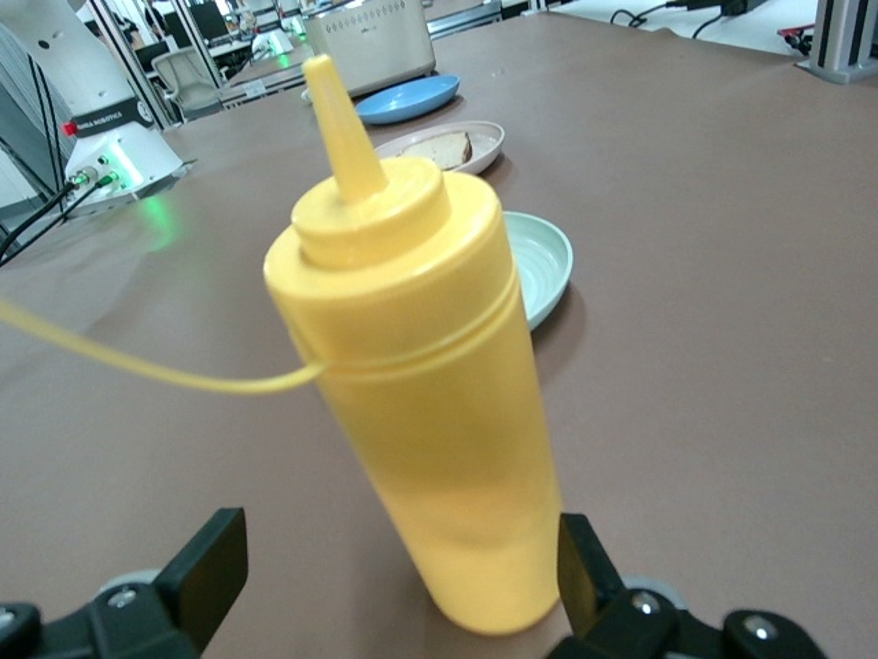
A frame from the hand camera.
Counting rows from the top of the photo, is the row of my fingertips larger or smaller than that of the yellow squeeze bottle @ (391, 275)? larger
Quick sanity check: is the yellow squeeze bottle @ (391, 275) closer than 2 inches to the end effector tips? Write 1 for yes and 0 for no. 0
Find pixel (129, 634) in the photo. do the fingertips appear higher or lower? higher
